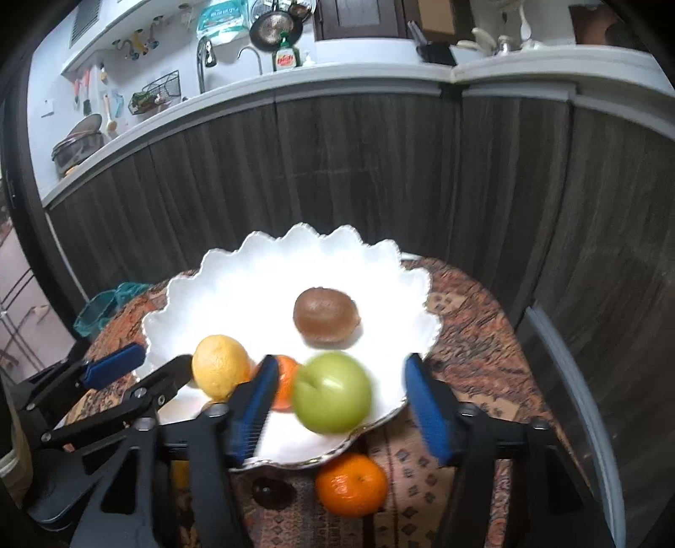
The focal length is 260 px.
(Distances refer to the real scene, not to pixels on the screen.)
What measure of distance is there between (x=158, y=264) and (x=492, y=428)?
3.296 ft

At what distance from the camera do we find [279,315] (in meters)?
0.296

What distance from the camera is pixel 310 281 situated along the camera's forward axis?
32.3 cm

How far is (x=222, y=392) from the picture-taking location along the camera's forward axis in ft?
0.599

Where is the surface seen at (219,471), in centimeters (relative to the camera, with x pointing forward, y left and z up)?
(4.7, 3.0, -4.4)

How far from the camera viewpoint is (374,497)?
0.400ft

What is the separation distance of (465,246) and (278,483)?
25.04 inches

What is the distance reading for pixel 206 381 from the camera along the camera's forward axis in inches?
7.18

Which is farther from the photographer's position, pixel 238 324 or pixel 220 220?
pixel 220 220

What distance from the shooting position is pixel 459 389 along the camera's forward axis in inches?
8.05

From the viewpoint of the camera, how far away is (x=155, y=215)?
649 mm

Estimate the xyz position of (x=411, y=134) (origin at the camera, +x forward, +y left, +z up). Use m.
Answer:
(0.535, -0.167, 0.379)

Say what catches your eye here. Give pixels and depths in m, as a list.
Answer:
- bowl [253,286]: 0.321 m
- dark plum [272,491]: 0.135 m
- green apple [332,392]: 0.159 m

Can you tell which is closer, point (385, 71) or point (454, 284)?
point (454, 284)

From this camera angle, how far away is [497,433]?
0.207 feet

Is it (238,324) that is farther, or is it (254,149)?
(254,149)

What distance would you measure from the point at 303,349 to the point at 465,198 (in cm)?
54.2

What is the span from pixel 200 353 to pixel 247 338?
0.269 feet
